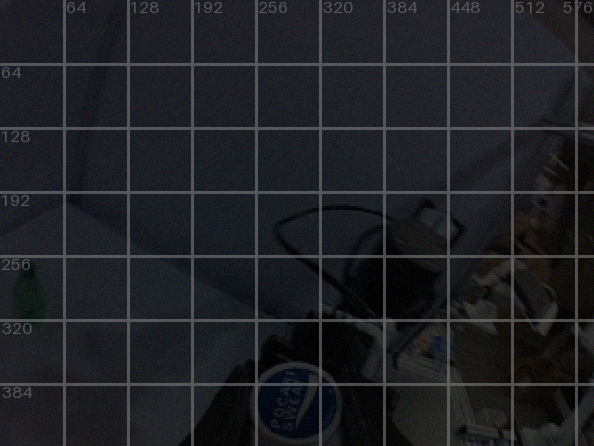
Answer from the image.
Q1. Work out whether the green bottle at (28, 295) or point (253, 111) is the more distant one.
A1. point (253, 111)

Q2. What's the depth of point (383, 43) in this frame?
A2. 55.4 centimeters

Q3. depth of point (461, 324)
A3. 116.8 centimeters

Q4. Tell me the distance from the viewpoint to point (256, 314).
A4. 74.0 centimeters

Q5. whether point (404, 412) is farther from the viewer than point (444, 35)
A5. yes

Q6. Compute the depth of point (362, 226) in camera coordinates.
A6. 70.3 centimeters

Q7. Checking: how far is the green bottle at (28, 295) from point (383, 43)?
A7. 82.5 centimeters

